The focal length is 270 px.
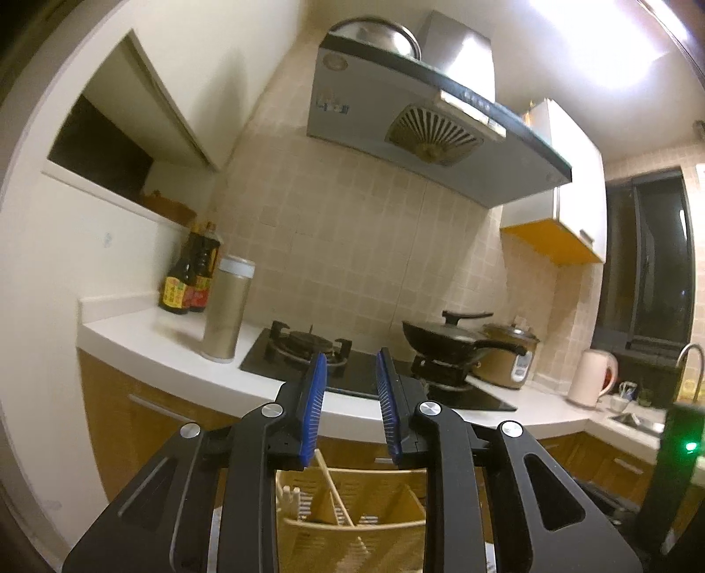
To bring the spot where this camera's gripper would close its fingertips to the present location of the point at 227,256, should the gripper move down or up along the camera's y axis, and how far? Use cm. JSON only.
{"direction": "up", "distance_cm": 10.1}

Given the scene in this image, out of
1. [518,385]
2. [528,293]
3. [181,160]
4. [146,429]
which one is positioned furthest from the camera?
[528,293]

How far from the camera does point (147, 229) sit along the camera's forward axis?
0.522 meters

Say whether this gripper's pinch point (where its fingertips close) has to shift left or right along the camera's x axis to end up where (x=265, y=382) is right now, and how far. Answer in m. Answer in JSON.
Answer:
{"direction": "left", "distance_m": 0.154}

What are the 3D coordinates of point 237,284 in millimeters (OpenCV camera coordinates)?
(-212, -16, 471)

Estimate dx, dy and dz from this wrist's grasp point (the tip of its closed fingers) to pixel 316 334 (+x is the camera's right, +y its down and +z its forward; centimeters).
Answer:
(-13.4, 12.1, 86.8)

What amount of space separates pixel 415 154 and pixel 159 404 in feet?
3.567

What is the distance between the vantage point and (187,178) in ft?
2.757

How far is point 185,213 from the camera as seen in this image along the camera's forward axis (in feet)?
2.408

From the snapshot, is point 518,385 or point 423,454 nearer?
point 423,454

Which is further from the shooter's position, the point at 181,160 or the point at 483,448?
the point at 181,160

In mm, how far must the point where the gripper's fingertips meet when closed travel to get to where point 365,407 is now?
384

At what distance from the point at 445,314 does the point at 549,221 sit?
0.609 metres

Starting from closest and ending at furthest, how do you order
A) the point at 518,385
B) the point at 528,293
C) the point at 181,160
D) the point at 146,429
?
the point at 146,429, the point at 181,160, the point at 518,385, the point at 528,293

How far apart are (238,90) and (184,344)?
2.711 feet

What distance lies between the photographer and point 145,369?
34.6cm

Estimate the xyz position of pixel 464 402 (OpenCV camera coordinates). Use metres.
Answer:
(0.291, 0.284, 0.620)

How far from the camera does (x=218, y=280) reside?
1.516ft

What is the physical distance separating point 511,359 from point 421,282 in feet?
1.584

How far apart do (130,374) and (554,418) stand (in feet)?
3.482

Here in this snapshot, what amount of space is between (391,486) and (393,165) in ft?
3.577

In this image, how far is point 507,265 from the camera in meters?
1.165

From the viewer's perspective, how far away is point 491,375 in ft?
3.081

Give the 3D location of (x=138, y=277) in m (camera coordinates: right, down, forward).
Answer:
(-0.544, -0.038, 0.532)

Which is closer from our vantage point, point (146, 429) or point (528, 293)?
point (146, 429)

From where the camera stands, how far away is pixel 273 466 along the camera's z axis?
6.4cm

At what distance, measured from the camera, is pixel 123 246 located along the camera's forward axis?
435mm
